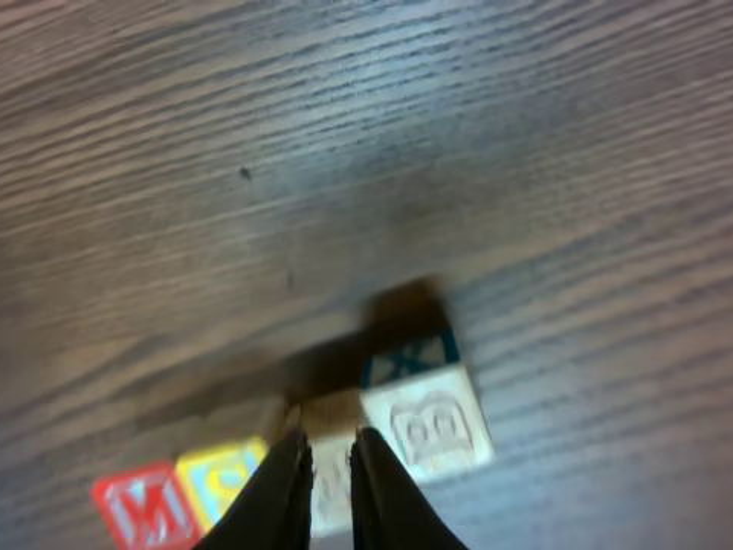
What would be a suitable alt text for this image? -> A dark gripper is positioned over a row of lettered toy blocks on a wood-grain surface.
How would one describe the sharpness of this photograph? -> Blurry and soft
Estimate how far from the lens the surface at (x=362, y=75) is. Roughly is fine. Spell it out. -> fourteen centimetres
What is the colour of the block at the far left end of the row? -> Red
